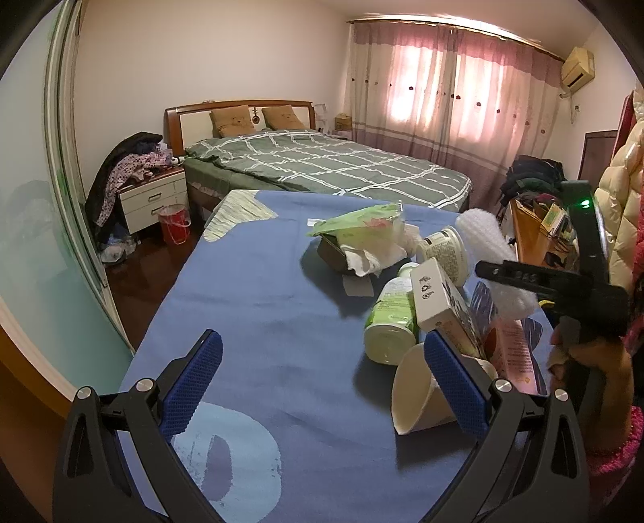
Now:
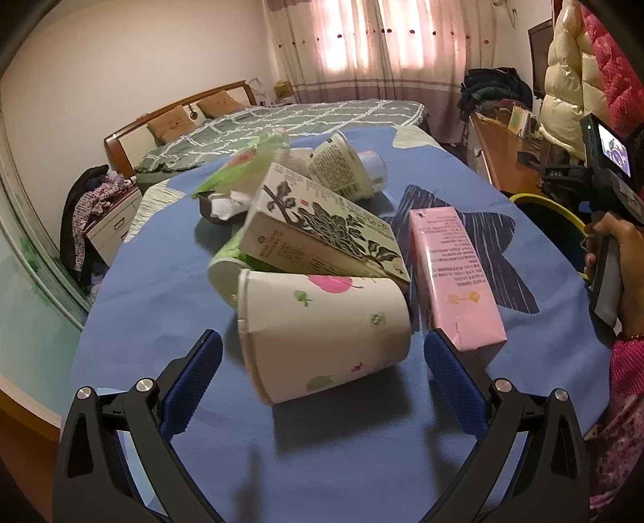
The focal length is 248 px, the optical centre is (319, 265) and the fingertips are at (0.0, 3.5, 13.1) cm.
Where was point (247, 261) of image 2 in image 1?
[413, 331]
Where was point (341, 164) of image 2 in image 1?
[452, 260]
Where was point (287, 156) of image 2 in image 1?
[402, 230]
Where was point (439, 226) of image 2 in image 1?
[513, 331]
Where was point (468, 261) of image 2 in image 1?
[526, 358]
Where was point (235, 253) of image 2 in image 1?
[407, 323]
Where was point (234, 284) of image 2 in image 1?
[390, 343]
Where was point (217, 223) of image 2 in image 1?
[337, 269]
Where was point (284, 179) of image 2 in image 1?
[443, 276]
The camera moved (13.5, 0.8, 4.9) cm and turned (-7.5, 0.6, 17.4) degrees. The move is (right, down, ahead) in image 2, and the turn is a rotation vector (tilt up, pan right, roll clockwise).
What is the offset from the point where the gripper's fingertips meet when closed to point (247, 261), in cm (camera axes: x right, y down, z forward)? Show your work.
Same point in image 1: (413, 331)
Lens distortion: too large to triangulate
Depth by eye: about 15.4 cm
Right of the camera = (x - centre x) * depth / focal length = (247 - 319) * 15.4 / 248 = -4.5 cm
Down from the camera = (y - centre y) * depth / focal length = (261 - 265) * 15.4 / 248 = -0.2 cm
From the fingertips = (right, down, depth) - fingertips = (-4.5, -0.2, 15.4) - (0.0, 3.5, 13.1) = (-4.5, -3.7, 2.3) cm
Between the fingers? no
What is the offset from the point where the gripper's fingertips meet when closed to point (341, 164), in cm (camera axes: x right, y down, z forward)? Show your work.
Same point in image 1: (452, 260)
Lens distortion: too large to triangulate
Depth by eye: about 24.1 cm
Right of the camera: about 2.3 cm
Down from the camera: about -10.5 cm
From the fingertips = (right, down, depth) - fingertips = (2.3, -10.5, 24.1) - (0.0, 3.5, 13.1) = (2.3, -14.0, 11.0) cm
Between the fingers? no
